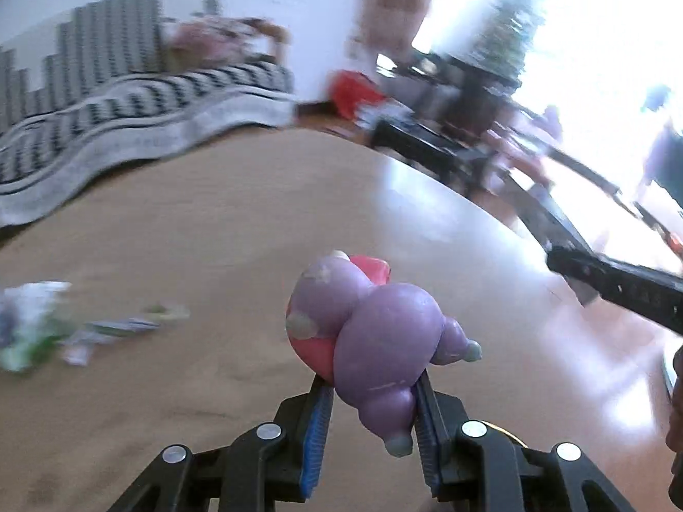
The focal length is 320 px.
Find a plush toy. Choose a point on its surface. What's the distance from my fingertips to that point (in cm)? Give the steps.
Where the fingertips would meet: pixel (367, 376), depth ≈ 13.1 cm
Plush toy: pixel (367, 334), depth ≈ 9.8 cm
Ahead = object depth − fingertip depth = 9.8 − 13.1 = -3.3 cm
Right of the fingertips ≈ 0.0 cm
Down from the fingertips ≈ -2.2 cm
Straight-line distance = √(ahead² + right² + down²) = √((-3.3)² + 0.0² + (-2.2)²) = 4.0 cm
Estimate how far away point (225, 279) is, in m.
0.253
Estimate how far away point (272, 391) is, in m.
0.196
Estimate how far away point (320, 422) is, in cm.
9.0
